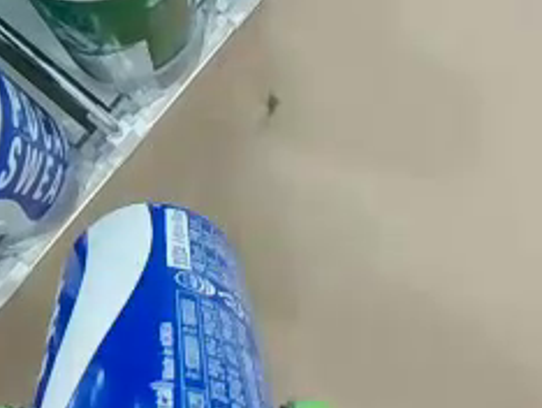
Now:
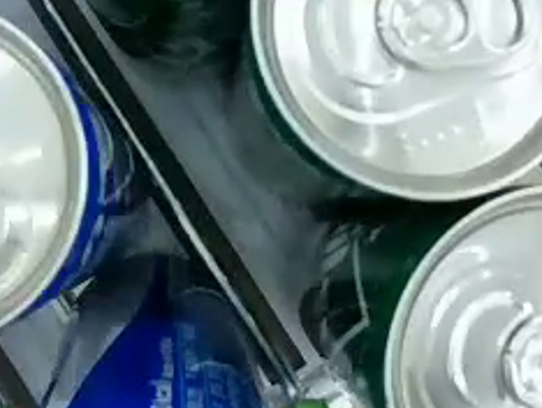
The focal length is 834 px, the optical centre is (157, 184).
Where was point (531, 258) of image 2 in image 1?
out of view
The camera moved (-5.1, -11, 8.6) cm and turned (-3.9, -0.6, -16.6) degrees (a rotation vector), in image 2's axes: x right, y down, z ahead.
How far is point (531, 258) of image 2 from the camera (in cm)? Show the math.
Same point in image 1: out of view, so can't triangulate
Depth ≈ 11.3 cm
